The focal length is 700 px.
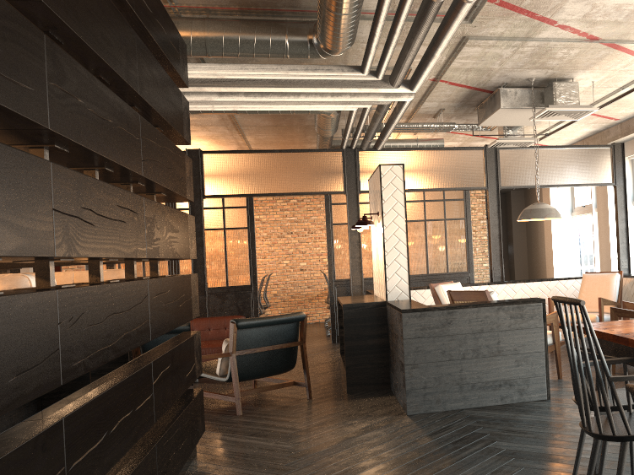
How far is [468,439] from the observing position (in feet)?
14.9

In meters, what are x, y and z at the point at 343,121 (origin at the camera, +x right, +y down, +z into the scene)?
(0.37, -1.57, 9.77)

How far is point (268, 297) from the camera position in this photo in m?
14.4

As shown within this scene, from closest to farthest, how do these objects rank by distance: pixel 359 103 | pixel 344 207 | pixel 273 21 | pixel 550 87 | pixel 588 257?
pixel 273 21 → pixel 359 103 → pixel 550 87 → pixel 344 207 → pixel 588 257

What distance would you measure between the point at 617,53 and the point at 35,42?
18.3 ft

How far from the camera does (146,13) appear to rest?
12.8 feet

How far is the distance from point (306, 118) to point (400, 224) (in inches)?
131

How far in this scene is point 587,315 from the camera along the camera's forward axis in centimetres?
262

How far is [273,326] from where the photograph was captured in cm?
645

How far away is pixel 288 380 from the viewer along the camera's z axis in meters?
6.78

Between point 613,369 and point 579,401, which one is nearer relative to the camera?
point 579,401

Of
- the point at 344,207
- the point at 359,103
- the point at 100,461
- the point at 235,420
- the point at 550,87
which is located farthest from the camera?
the point at 344,207

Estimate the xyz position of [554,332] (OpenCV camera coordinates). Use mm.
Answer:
(2172, 890, 6224)

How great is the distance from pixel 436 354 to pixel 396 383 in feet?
2.50

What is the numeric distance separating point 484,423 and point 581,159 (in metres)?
6.04

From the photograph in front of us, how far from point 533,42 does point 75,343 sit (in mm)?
4907

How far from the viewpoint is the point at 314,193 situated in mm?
9670

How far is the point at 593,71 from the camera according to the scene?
277 inches

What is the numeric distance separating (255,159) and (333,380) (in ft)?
11.5

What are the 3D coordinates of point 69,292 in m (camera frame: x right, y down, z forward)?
(-0.75, 0.17, 2.49)

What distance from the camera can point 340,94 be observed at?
6.59 metres

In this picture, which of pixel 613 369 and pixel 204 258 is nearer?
pixel 613 369

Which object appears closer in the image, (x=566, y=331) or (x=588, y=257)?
(x=566, y=331)
